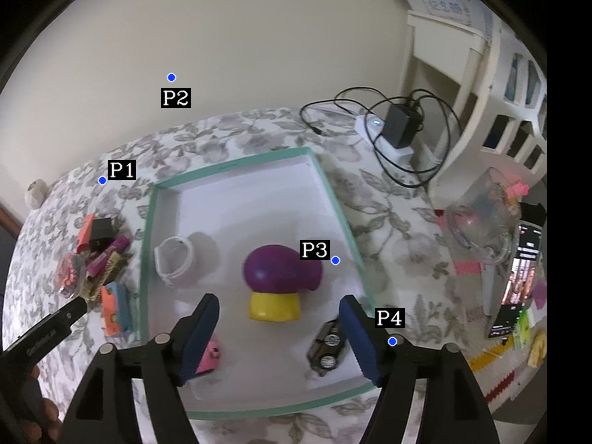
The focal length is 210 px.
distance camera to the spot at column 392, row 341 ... 6 centimeters
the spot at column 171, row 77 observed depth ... 31 centimeters
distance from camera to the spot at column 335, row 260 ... 22 centimeters
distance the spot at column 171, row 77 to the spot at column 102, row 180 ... 28 centimeters
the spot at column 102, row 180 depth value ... 35 centimeters
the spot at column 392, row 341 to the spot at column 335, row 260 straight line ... 16 centimeters
